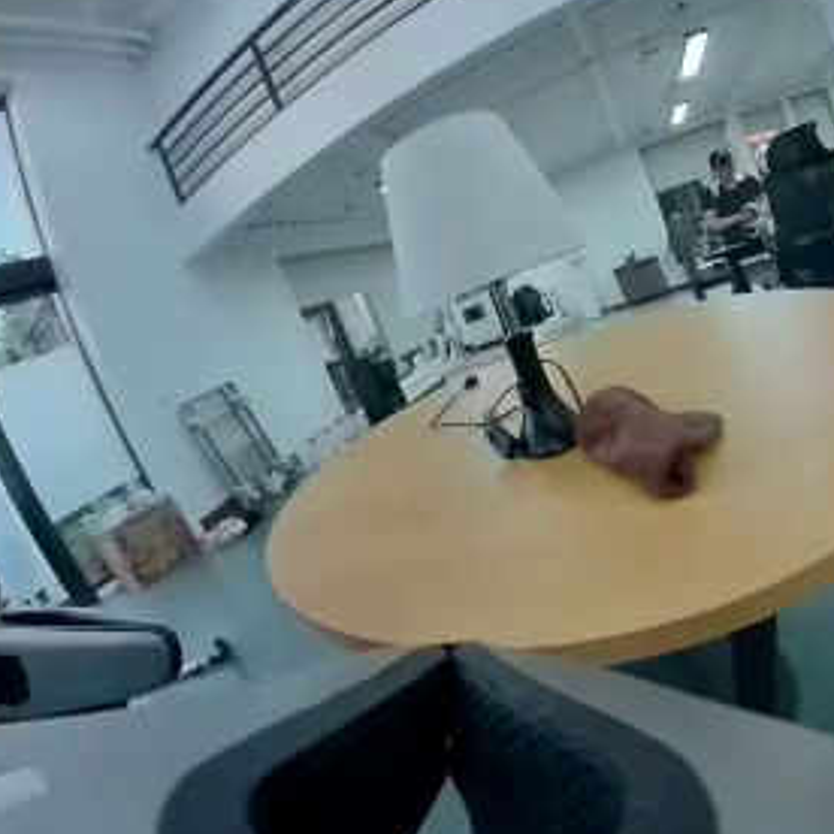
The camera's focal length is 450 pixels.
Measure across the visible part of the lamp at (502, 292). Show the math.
Real size: about 34.5 cm
Edge pixels: (421, 129), (572, 432)
Apparent size = sqrt((572 - 421)^2 + (432 - 129)^2) = 339 px
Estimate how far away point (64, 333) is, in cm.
293.9
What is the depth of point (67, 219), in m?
2.80
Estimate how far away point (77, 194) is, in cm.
285.6
